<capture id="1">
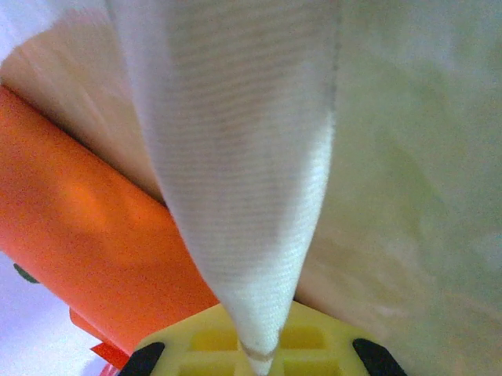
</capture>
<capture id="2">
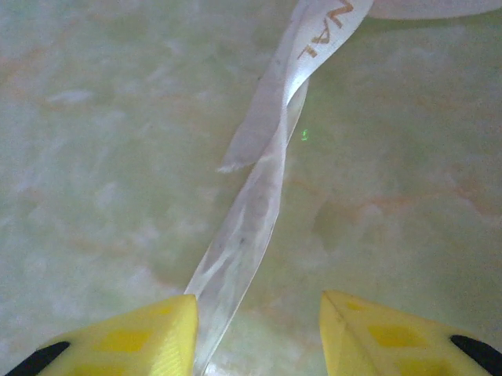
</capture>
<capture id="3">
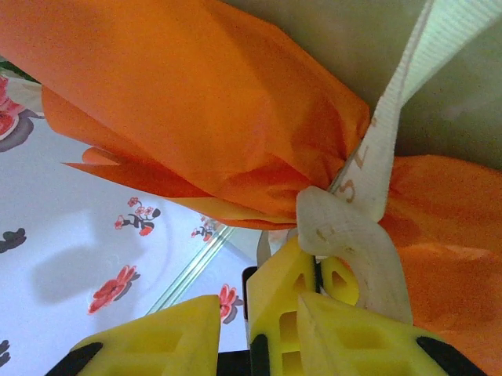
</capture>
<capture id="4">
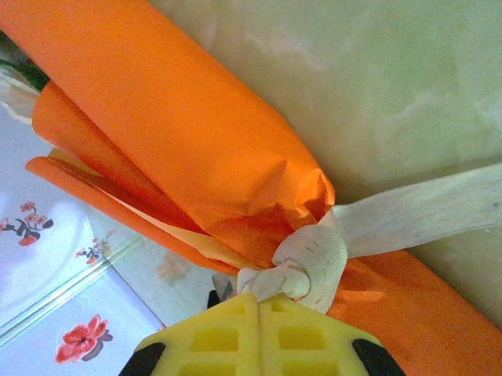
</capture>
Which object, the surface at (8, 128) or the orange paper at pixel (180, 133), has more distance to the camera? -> The surface at (8, 128).
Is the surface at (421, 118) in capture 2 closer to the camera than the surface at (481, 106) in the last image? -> No.
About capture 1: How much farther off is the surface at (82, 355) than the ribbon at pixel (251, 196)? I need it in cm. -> Around 44.7 cm.
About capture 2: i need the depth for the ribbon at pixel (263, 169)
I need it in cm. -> Around 13.9 cm.
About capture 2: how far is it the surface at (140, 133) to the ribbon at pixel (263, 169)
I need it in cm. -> Around 6.7 cm.
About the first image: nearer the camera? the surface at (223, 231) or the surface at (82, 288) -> The surface at (223, 231).
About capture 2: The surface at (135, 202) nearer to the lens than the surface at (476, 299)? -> No.
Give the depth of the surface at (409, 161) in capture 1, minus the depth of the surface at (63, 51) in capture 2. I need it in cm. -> -12.9 cm.
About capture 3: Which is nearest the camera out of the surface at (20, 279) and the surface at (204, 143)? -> The surface at (204, 143).
